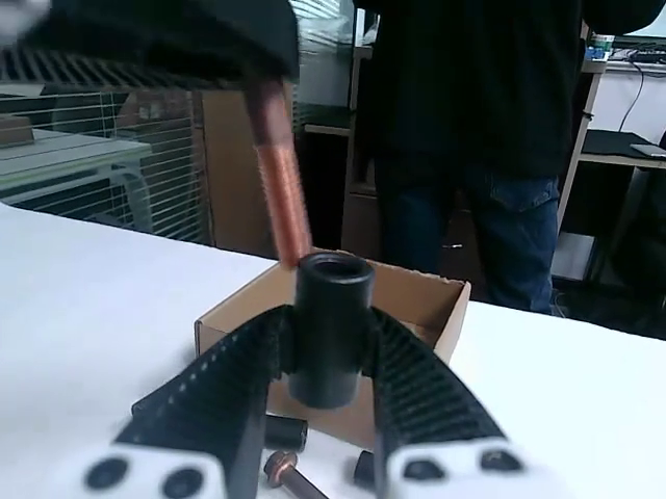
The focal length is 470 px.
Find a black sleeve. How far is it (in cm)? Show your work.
Pixel: (333, 312)
Endpoints: (324, 408), (339, 252)
Size in pixels = √((339 − 324)² + (408 − 252)²) = 157 px
Actual size ≈ 4.4 cm
Distance = focal length × actual size / size in pixels = 470 × 4.4 / 157 = 13.2 cm
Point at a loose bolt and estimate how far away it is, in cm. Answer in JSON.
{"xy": [282, 471], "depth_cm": 27.2}
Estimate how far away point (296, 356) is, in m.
0.131
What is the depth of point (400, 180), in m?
0.985
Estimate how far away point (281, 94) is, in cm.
12.4
